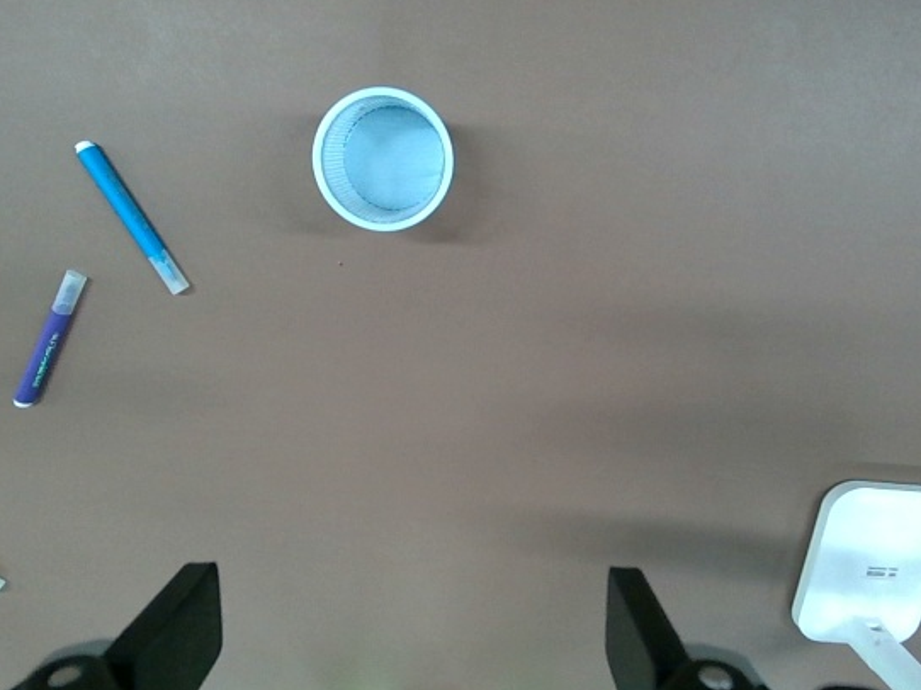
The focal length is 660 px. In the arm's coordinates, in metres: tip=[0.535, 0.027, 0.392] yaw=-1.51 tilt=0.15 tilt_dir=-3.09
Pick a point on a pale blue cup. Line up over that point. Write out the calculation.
Pale blue cup: pixel (383, 147)
Spot straight below the gripper: (446, 292)
Error right in the image ≈ -0.047 m
Error up in the image ≈ 0.116 m
Image right, in the arm's axes = (cos(yaw), sin(yaw)) = (cos(-1.51), sin(-1.51)) = (0.061, -0.998)
Image up, in the arm's axes = (-sin(yaw), cos(yaw)) = (0.998, 0.061)
Move = error right * image right + error up * image up = -0.047 * (0.061, -0.998) + 0.116 * (0.998, 0.061) = (0.113, 0.054) m
Goal = tip + move = (0.535, 0.027) + (0.113, 0.054) = (0.648, 0.081) m
Distance to move = sqrt(0.113^2 + 0.054^2) = 0.125 m
Lined up to begin with (within 0.02 m)? 0.125 >= 0.02, so no
